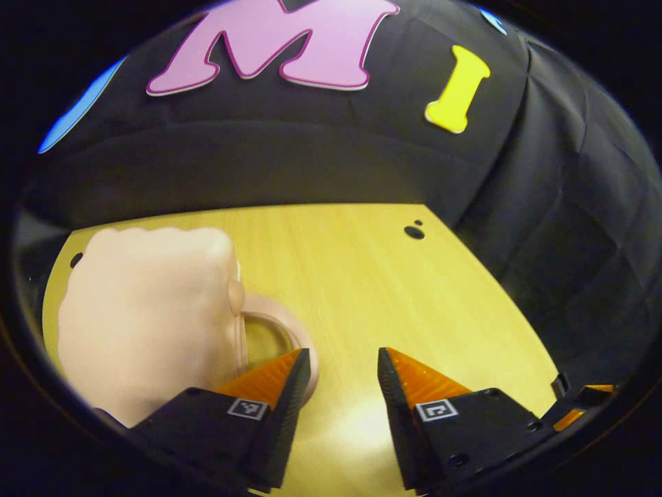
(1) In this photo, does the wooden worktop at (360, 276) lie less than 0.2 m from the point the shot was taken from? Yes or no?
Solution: no
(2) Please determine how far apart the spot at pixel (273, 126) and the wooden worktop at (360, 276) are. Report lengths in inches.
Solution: 13.4
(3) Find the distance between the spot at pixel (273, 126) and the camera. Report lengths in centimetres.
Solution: 31.7
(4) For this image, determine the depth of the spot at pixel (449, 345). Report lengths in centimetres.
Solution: 30.0
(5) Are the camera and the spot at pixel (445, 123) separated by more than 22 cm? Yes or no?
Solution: yes
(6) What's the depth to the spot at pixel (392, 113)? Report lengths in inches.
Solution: 13.6
